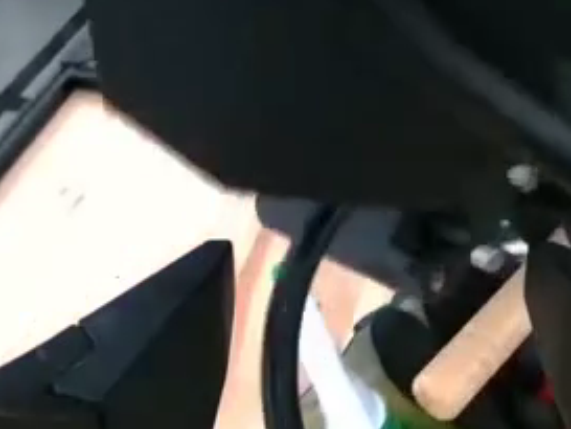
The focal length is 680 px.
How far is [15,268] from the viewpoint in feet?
1.80

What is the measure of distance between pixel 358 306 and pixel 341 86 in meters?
0.42

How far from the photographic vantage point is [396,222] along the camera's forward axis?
14.3cm

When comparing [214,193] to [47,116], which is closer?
[214,193]

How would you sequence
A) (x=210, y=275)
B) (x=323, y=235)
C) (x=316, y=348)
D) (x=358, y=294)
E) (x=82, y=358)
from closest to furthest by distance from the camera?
1. (x=82, y=358)
2. (x=210, y=275)
3. (x=323, y=235)
4. (x=316, y=348)
5. (x=358, y=294)

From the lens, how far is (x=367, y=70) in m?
0.08

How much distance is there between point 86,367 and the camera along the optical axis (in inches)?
2.71

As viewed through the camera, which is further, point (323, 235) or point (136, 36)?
point (323, 235)

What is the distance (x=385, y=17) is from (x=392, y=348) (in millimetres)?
254

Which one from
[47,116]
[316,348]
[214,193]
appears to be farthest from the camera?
[47,116]

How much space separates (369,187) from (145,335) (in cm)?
3.6

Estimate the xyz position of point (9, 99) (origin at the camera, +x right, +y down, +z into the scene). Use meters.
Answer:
(-0.844, -0.356, 2.101)

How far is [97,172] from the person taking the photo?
0.61 m

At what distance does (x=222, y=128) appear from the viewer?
9.2cm

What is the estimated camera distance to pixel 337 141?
3.47 inches

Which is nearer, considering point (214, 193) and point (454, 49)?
point (454, 49)

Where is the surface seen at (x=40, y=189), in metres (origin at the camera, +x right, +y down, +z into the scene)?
(-0.213, -0.023, 0.604)

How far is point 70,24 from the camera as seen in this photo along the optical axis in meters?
2.35

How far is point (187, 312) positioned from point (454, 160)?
0.04m

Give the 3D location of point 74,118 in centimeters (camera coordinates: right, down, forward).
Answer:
(-20.4, -9.4, 66.3)

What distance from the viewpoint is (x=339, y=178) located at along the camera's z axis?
93mm

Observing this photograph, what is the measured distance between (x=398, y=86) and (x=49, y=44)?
7.876 ft
